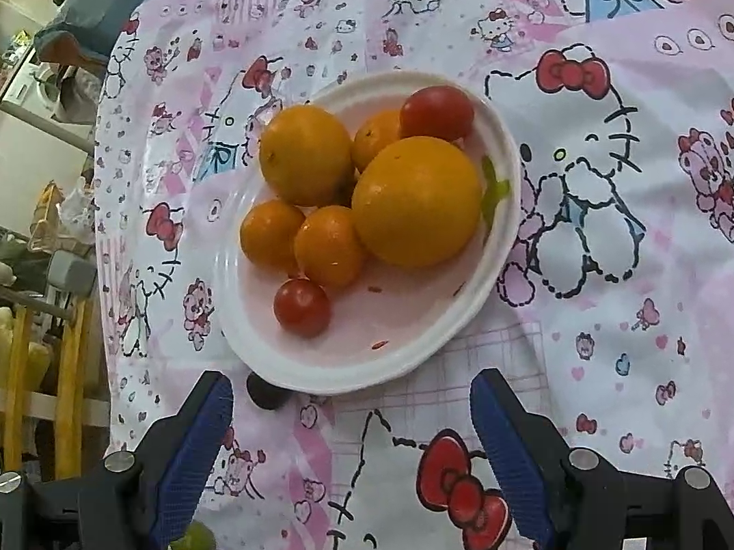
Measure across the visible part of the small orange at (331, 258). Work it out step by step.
Actual span ≈ 4.2 cm
Endpoints: (315, 211), (341, 287)
Apparent span = √((341 − 315)² + (287 − 211)²) = 80 px
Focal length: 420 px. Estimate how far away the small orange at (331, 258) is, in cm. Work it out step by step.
Distance from the camera = focal length × actual span ÷ apparent span = 420 × 4.2 ÷ 80 = 22.1 cm
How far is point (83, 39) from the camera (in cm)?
40.3
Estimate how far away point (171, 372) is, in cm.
28.3
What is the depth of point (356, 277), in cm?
23.5
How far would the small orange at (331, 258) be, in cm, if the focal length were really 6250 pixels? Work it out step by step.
Distance from the camera = focal length × actual span ÷ apparent span = 6250 × 4.2 ÷ 80 = 328.1 cm
